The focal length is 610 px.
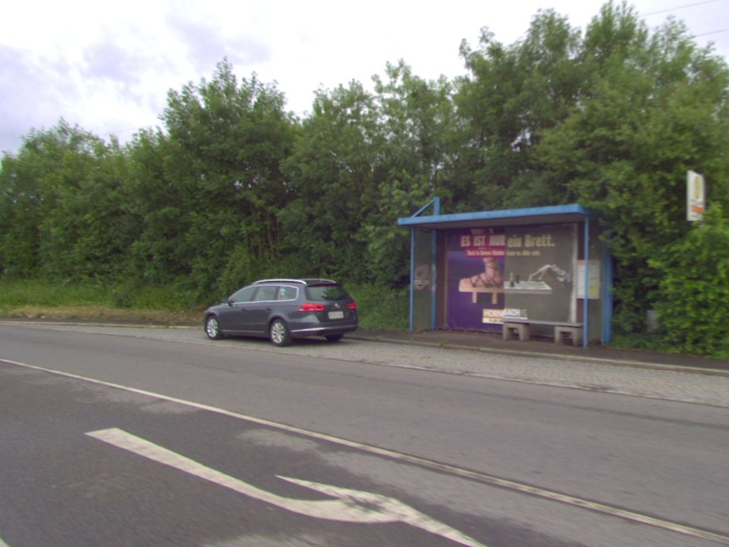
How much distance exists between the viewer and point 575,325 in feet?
40.3

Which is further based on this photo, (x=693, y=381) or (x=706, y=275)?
(x=706, y=275)

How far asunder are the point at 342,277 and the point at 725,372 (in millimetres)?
14789

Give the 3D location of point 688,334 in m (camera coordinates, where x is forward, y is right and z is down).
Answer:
(10.84, 6.15, 1.12)

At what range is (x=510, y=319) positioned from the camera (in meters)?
13.9

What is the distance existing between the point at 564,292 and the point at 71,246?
979 inches

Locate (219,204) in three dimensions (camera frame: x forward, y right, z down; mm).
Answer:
(22694, -5155, -2427)

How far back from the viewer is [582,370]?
9479 millimetres

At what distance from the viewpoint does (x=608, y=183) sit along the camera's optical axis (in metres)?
11.9

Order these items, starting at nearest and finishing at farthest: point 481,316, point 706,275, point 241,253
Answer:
point 706,275
point 481,316
point 241,253

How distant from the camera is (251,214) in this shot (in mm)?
23299

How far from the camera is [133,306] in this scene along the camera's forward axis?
26.4m

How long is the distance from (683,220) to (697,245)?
83 cm

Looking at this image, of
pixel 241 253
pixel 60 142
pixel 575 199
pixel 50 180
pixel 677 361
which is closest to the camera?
pixel 677 361

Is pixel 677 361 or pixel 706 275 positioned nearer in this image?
pixel 677 361

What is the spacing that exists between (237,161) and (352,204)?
470cm

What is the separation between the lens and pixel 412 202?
15821 millimetres

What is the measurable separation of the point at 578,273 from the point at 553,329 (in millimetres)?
1388

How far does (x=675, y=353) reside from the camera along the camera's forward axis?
35.6 feet

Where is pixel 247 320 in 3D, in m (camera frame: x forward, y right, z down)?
(14.63, -2.69, 1.06)

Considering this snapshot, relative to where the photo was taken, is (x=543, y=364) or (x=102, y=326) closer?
(x=543, y=364)

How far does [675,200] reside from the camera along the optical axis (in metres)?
11.5

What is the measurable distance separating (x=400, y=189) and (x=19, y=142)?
25.7 meters
